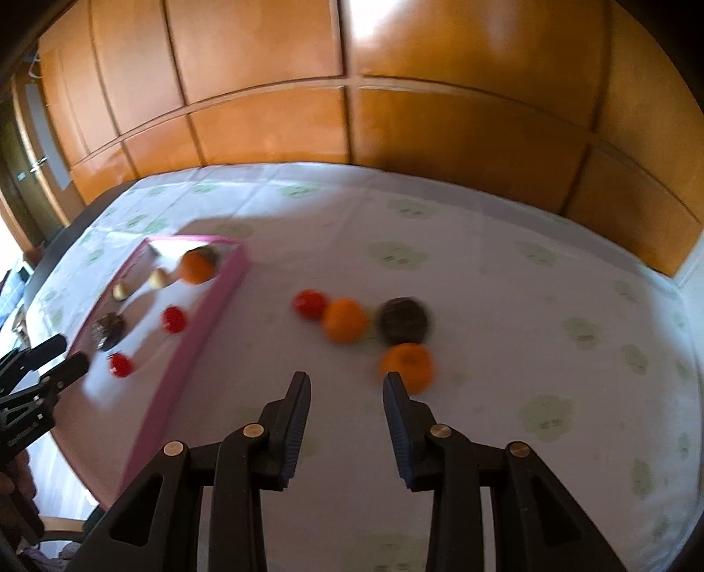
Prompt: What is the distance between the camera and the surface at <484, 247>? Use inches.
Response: 11.5 in.

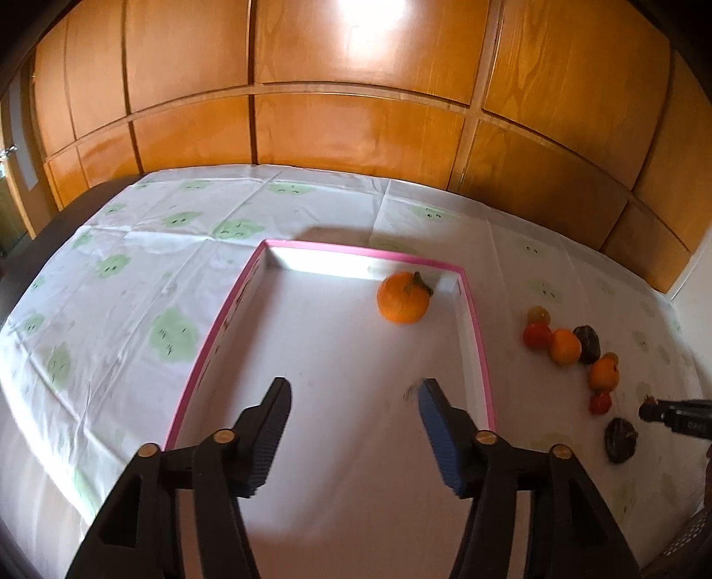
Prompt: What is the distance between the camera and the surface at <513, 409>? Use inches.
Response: 7.3 in.

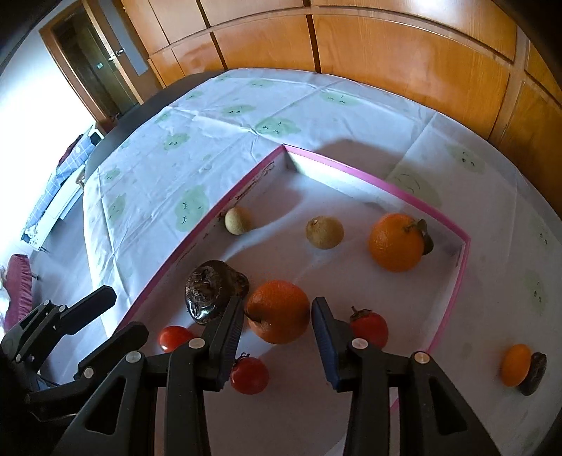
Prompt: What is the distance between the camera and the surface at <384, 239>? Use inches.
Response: 5.2 in.

